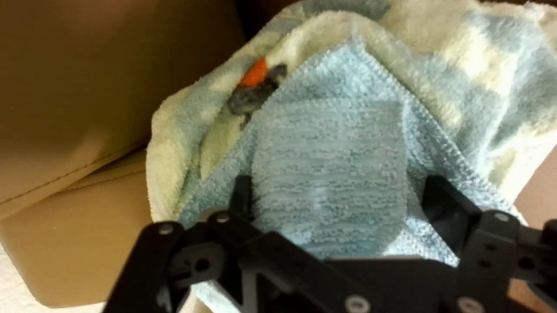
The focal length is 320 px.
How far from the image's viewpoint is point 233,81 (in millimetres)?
166

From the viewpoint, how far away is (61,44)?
162 millimetres

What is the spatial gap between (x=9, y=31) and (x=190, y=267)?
134 mm

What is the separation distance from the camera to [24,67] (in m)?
0.15

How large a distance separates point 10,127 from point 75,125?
0.03 metres

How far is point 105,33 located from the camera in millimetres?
182

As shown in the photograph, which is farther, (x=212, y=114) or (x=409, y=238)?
(x=212, y=114)

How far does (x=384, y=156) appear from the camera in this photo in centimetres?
14.1

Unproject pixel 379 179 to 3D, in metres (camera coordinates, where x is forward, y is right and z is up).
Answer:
(0.140, 0.043, -0.010)

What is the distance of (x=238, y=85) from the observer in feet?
0.55

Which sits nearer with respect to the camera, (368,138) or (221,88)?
(368,138)

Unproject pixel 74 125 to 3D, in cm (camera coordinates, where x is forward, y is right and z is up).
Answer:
(17.0, -11.0, 1.7)

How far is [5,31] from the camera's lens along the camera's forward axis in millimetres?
142

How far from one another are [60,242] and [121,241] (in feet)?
0.16

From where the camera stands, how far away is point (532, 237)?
0.372 feet

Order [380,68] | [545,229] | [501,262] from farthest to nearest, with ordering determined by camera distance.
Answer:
[380,68] > [545,229] > [501,262]

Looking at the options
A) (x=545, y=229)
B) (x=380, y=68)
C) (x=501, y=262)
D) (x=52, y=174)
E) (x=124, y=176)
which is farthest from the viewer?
(x=124, y=176)

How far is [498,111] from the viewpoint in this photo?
5.53 inches

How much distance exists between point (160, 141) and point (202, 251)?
0.253ft

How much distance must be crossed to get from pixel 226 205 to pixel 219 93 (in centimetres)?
5.8

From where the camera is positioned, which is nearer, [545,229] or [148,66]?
[545,229]

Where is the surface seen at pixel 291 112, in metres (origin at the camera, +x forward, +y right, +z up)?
(0.145, 0.005, 0.020)

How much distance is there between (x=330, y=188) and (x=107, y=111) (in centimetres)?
13.7
